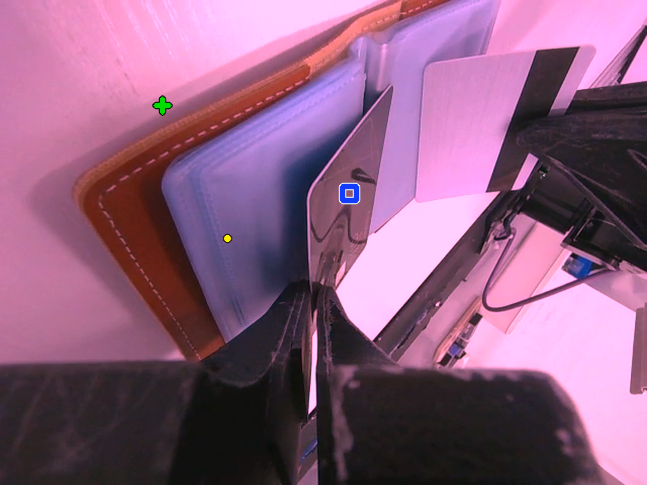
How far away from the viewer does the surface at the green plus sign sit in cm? Estimated at 8.0 centimeters.
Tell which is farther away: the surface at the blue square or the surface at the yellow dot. The surface at the blue square is the more distant one.
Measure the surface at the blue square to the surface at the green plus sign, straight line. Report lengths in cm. 6.8 centimeters
